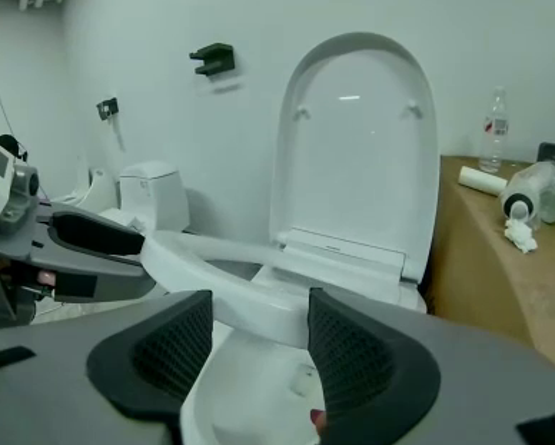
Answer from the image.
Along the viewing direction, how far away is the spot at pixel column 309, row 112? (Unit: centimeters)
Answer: 48 centimeters
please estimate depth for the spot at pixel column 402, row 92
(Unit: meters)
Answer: 0.36 meters
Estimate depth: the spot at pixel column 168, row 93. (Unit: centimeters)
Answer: 92 centimeters
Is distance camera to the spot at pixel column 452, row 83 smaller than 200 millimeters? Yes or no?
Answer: No
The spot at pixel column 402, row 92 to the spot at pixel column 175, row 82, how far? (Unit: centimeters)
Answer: 103 centimeters
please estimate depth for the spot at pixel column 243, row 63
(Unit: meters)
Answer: 0.69 meters
